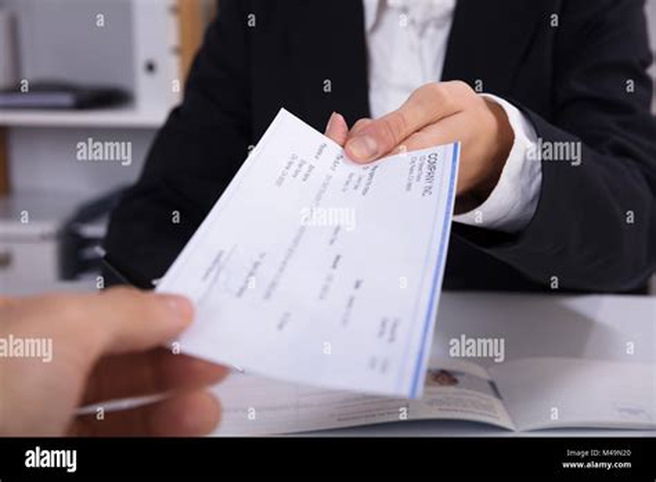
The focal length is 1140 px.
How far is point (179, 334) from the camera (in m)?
0.539
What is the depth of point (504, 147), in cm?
83.5
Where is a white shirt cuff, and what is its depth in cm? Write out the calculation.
Pixel: (511, 182)
Edges: (500, 230), (525, 117)
Size in the image = √((525 - 500)² + (230 - 117)²) = 116 px
Physical size ≈ 8.4 cm
Distance = focal length · physical size / size in the image = 1140 · 8.4 / 116 = 82.6 cm
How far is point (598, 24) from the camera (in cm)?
111.9
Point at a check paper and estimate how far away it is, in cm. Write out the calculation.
Pixel: (321, 265)
Edges: (180, 340), (451, 198)
Size in the image = √((451 - 180)² + (340 - 198)²) = 306 px
Physical size ≈ 15.5 cm
Distance = focal length · physical size / size in the image = 1140 · 15.5 / 306 = 57.7 cm
